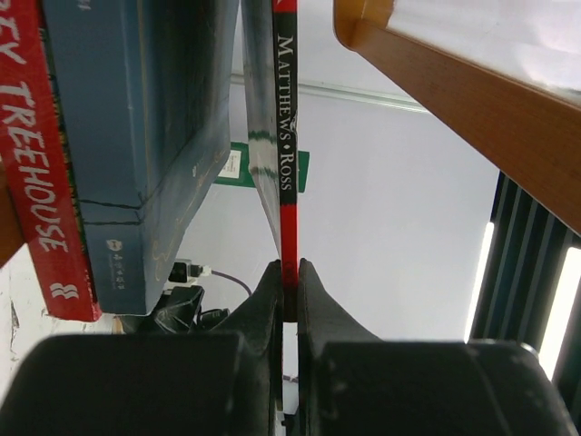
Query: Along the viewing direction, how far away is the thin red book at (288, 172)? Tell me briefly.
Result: 9.7 cm.
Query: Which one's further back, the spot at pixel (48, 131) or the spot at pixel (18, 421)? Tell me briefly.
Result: It's the spot at pixel (48, 131).
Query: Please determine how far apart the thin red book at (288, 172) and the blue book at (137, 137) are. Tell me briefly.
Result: About 3.9 cm apart.
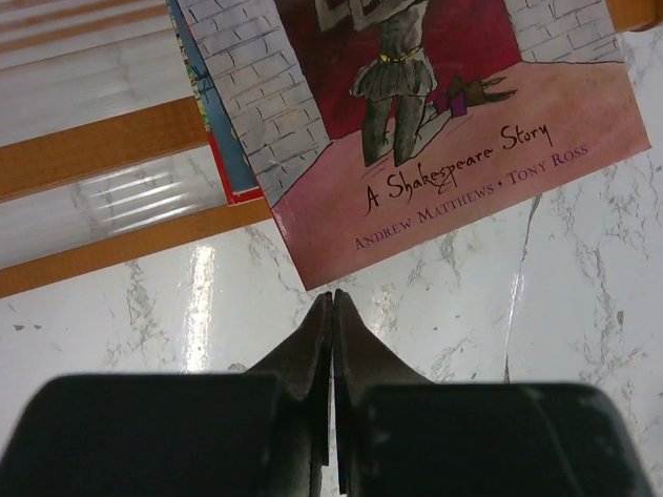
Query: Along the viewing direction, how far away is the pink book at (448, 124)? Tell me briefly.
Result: 14.1 cm.
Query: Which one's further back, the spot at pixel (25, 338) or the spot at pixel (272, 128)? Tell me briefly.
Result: It's the spot at pixel (25, 338).
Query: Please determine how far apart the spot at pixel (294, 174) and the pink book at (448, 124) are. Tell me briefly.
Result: About 5.5 cm apart.
